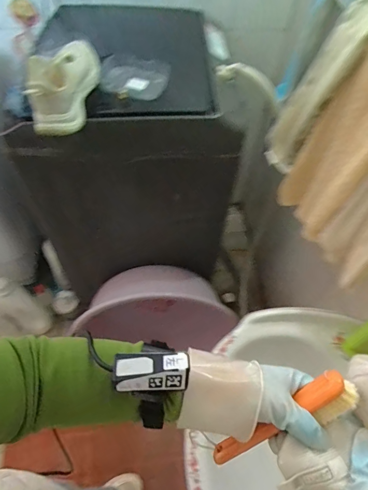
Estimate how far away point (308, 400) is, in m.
0.343
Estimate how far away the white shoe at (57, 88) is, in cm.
66.9
